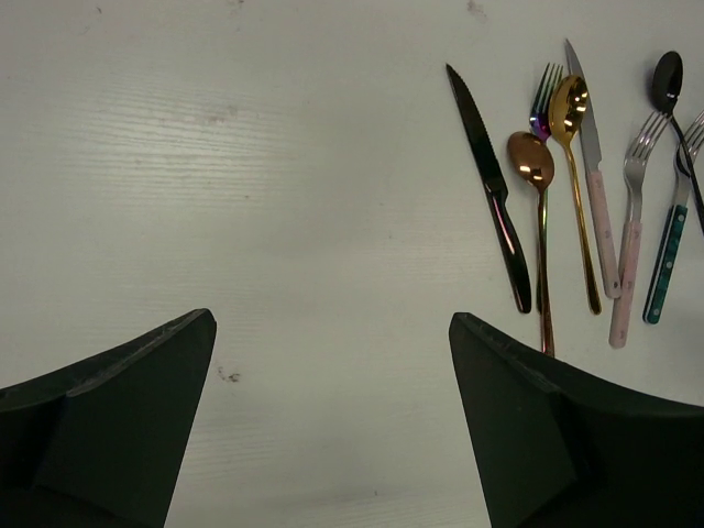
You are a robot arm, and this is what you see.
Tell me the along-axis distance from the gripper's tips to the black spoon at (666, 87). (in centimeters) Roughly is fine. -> 29
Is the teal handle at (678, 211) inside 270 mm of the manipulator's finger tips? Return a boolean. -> false
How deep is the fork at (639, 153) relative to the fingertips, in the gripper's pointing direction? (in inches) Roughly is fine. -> 10
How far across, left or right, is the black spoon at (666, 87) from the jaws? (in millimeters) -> right by 294
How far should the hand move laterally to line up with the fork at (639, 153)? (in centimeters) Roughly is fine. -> right by 28
